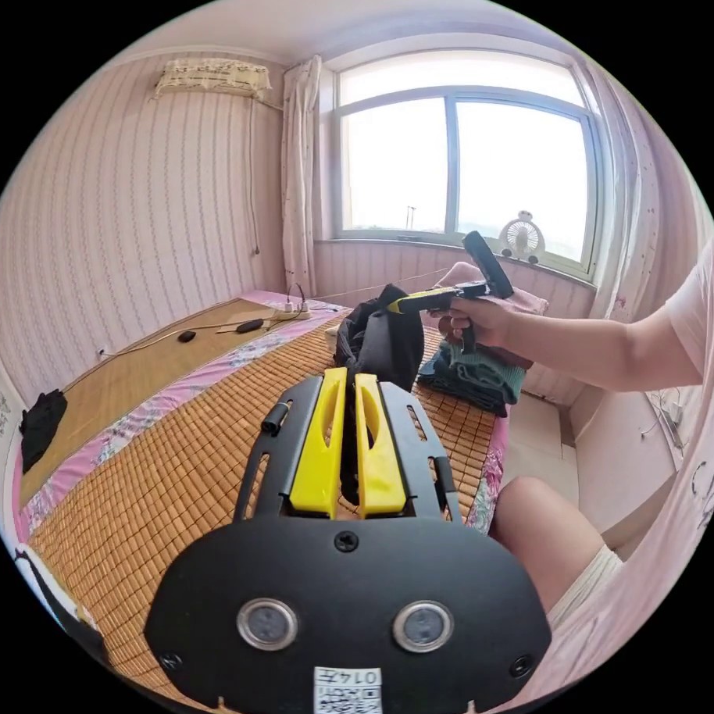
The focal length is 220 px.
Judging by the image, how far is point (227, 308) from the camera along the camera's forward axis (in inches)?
53.69

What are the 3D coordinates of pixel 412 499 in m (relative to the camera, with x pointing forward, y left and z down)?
(0.058, -0.018, 0.044)

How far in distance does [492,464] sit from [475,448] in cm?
5.6

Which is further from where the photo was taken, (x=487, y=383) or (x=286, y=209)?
(x=286, y=209)

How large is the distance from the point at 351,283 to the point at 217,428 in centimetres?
149.2

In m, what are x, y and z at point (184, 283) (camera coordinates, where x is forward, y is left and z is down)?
(1.254, 1.246, -0.554)

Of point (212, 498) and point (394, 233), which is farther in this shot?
point (394, 233)

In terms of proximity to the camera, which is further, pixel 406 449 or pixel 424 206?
pixel 424 206

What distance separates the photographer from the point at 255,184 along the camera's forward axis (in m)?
1.348

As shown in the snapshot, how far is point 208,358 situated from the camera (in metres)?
0.808

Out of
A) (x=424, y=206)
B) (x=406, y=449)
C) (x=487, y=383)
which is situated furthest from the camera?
(x=424, y=206)

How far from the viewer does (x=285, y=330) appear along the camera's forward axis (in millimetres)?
1003

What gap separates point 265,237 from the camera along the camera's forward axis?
64.64 inches

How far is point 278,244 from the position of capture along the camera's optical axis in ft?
5.755

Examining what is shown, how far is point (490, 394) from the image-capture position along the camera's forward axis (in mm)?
519

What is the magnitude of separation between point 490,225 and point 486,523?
1.571 m

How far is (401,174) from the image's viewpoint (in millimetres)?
1274

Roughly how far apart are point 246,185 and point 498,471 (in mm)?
2210

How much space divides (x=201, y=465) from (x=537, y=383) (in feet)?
6.155

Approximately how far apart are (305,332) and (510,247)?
4.150 ft

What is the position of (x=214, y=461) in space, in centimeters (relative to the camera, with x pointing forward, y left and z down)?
(41.2, 33.6, 24.0)

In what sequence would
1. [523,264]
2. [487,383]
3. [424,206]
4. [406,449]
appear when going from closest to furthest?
[406,449], [487,383], [523,264], [424,206]

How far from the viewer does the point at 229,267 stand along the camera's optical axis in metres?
1.503
